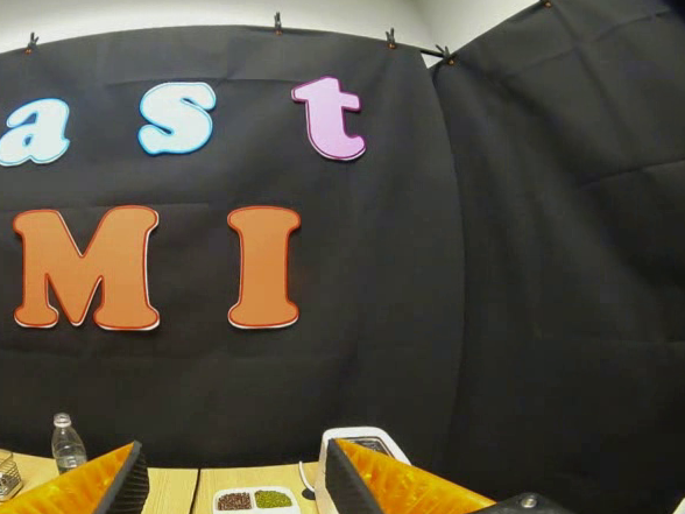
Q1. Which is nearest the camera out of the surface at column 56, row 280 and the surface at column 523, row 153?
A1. the surface at column 56, row 280

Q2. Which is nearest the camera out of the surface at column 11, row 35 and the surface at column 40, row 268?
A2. the surface at column 40, row 268

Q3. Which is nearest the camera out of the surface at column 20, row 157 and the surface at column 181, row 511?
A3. the surface at column 181, row 511

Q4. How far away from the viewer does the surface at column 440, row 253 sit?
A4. 102.6 cm

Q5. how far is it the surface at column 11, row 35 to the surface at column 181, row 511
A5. 202.3 cm

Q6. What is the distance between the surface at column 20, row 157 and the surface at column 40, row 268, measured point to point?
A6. 35.3 cm

